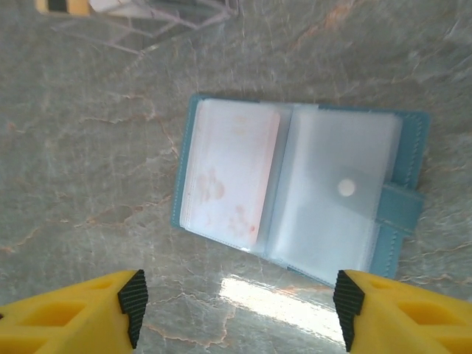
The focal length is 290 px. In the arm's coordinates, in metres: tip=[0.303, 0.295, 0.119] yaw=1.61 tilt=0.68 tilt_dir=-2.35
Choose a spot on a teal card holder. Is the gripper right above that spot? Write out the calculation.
Teal card holder: at (295, 189)
Where the gripper would land: (310, 237)
Offset right in the image ≈ -0.010 m
Offset up in the image ≈ 0.028 m
Image right, in the arm's axes = (cos(yaw), sin(yaw)) = (cos(1.61), sin(1.61)) = (-0.039, 0.999)
Image up, in the arm's axes = (-sin(yaw), cos(yaw)) = (-0.999, -0.039)
Move = offset right · image right + offset up · image up = -0.010 · (-0.039, 0.999) + 0.028 · (-0.999, -0.039) = (-0.028, -0.011) m
Target = tip + move = (0.303, 0.295) + (-0.028, -0.011) = (0.275, 0.284) m
Distance to move = √((-0.028)² + (-0.011)²) = 0.030 m
Lined up (within 0.02 m)? 0.030 ≥ 0.02, so no
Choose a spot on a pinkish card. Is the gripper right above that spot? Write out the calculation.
Pinkish card: at (228, 173)
Where the gripper would land: (310, 237)
Offset right in the image ≈ -0.055 m
Offset up in the image ≈ 0.038 m
Image right, in the arm's axes = (cos(yaw), sin(yaw)) = (cos(1.61), sin(1.61)) = (-0.039, 0.999)
Image up, in the arm's axes = (-sin(yaw), cos(yaw)) = (-0.999, -0.039)
Move = offset right · image right + offset up · image up = -0.055 · (-0.039, 0.999) + 0.038 · (-0.999, -0.039) = (-0.036, -0.056) m
Target = tip + move = (0.303, 0.295) + (-0.036, -0.056) = (0.267, 0.239) m
Distance to move = √((-0.036)² + (-0.056)²) = 0.067 m
Lined up (within 0.02 m)? 0.067 ≥ 0.02, so no
